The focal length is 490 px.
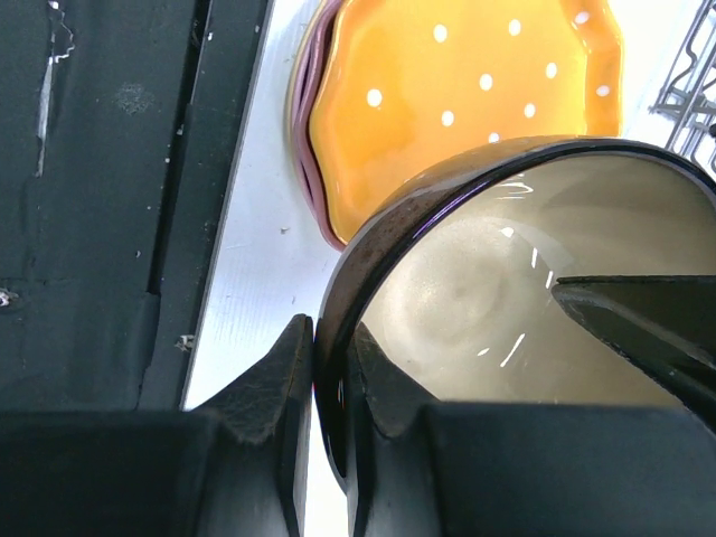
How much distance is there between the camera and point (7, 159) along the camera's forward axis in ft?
0.77

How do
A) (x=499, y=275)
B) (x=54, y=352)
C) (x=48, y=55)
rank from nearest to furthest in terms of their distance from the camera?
(x=499, y=275) < (x=48, y=55) < (x=54, y=352)

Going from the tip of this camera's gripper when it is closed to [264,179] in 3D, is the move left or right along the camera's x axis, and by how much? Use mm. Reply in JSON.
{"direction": "left", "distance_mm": 46}

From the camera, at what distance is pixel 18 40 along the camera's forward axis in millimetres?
217

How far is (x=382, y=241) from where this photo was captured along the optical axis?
11.5cm

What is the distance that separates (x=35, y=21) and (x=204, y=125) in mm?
89

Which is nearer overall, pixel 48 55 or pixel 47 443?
pixel 47 443

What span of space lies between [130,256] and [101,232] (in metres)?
0.02

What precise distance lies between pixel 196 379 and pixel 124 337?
56mm

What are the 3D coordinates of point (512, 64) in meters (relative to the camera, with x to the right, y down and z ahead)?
(0.085, -0.112, 0.268)

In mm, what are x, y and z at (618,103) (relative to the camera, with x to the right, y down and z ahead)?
(154, -98, 292)

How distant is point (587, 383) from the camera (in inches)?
7.10

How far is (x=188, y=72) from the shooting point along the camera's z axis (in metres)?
0.25

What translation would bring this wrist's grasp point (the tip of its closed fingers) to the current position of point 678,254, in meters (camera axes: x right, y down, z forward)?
(0.107, -0.022, 0.001)

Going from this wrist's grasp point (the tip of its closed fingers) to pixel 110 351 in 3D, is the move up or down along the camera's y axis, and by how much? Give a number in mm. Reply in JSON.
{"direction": "down", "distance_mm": 34}

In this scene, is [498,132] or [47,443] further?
[498,132]

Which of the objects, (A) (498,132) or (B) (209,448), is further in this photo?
(A) (498,132)

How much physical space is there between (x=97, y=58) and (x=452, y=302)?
207 mm

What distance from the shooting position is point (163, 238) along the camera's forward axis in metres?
0.28

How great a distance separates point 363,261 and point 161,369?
246 mm

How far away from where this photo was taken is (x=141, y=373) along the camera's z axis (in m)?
0.31

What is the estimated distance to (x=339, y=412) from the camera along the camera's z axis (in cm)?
11.6

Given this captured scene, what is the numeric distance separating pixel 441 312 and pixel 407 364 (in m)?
0.02

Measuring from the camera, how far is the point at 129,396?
31.2 centimetres

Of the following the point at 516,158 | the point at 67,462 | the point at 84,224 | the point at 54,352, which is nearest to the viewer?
the point at 67,462

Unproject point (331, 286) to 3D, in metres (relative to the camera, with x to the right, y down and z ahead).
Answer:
(-0.007, 0.005, 0.130)

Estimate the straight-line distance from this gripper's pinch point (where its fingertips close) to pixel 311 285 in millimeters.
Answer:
180
